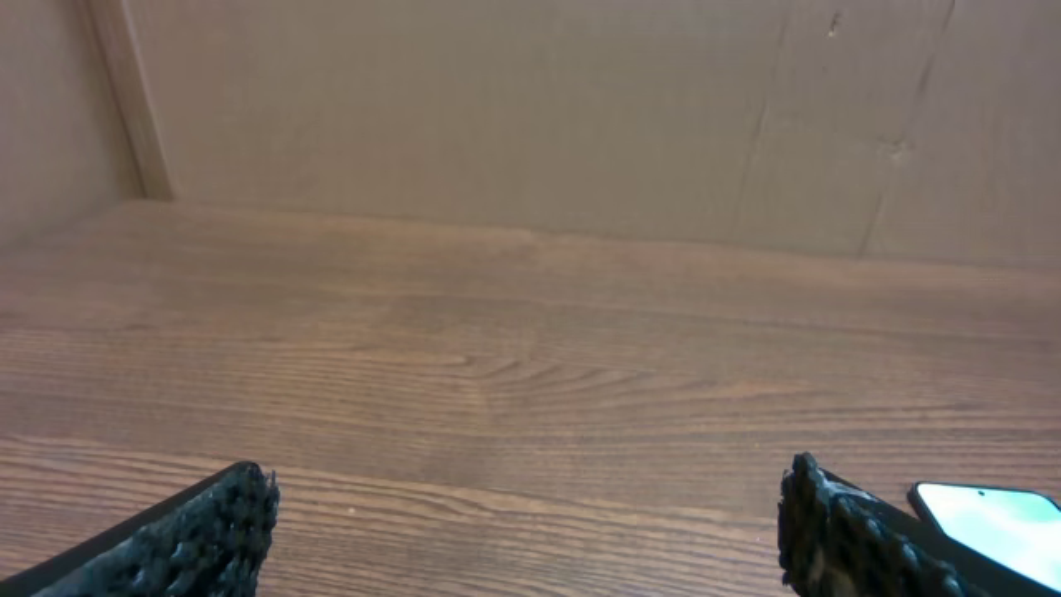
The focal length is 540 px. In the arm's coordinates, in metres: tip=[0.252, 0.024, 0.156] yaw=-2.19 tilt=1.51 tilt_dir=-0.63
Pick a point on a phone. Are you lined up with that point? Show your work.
Phone: pixel (1000, 519)
Spot straight below the gripper: below the image
Gap right in the image ≈ 0.266 m
Gap up in the image ≈ 0.127 m
Image right, in the arm's axes = (cos(yaw), sin(yaw)) = (cos(-2.19), sin(-2.19)) = (-0.580, -0.814)
Image up, in the arm's axes = (-sin(yaw), cos(yaw)) = (0.814, -0.580)
Move = gap right · image right + gap up · image up = 0.266 · (-0.580, -0.814) + 0.127 · (0.814, -0.580) = (-0.051, -0.290) m
Goal = tip + move = (0.252, 0.024) + (-0.051, -0.290) = (0.201, -0.266) m
Length of the move = √((-0.051)² + (-0.290)²) = 0.294 m
Lined up (within 0.02 m)? 0.294 ≥ 0.02, so no
